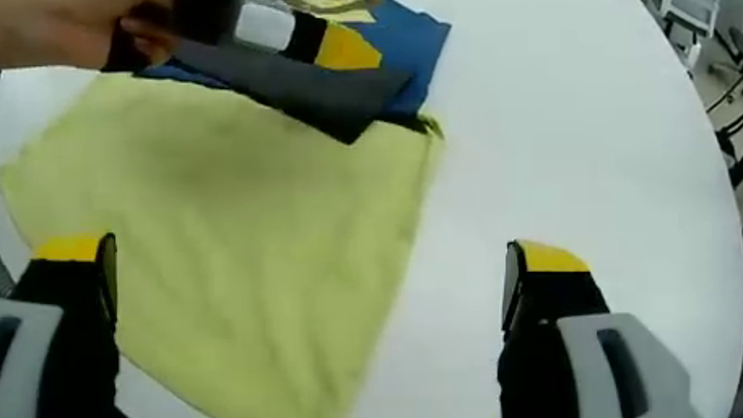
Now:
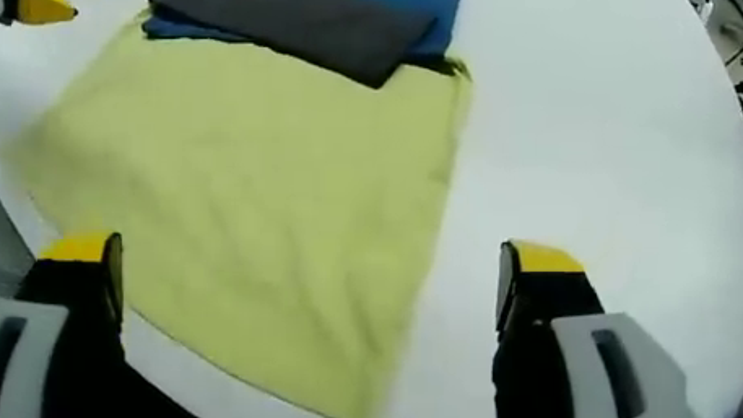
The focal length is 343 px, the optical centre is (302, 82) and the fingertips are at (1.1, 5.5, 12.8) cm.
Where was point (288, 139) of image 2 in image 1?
[260, 188]
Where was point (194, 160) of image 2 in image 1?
[170, 201]
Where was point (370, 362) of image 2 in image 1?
[325, 402]
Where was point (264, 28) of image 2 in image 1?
[245, 76]
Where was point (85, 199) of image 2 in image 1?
[64, 225]
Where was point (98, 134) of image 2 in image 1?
[81, 165]
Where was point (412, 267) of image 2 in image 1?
[371, 320]
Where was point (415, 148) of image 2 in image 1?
[382, 205]
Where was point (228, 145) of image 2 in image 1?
[203, 190]
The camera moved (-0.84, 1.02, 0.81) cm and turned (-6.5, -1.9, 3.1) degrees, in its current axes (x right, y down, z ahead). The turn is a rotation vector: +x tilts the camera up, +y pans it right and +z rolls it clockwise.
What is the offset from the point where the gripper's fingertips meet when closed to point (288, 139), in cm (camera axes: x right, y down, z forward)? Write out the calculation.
Match in image 1: (260, 188)
Lens distortion: too large to triangulate
Depth ≈ 22.1 cm
Right of the camera = (x - centre x) × depth / focal length = (288 - 302) × 22.1 / 343 = -0.9 cm
Down from the camera = (y - centre y) × depth / focal length = (139 - 82) × 22.1 / 343 = 3.7 cm
Offset = (right, down, depth) - fingertips = (-0.9, 3.7, 22.1) - (1.1, 5.5, 12.8) = (-2.0, -1.8, 9.3) cm
If I closed now, would that point be between the fingertips? no
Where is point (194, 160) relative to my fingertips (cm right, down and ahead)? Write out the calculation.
Match in image 1: (170, 201)
Lens distortion: too large to triangulate
Depth ≈ 22.1 cm
Right of the camera ≈ -7.4 cm
Down from the camera ≈ 5.3 cm
Offset = (right, down, depth) - fingertips = (-7.4, 5.3, 22.1) - (1.1, 5.5, 12.8) = (-8.5, -0.2, 9.3) cm
If I closed now, would that point be between the fingertips? no
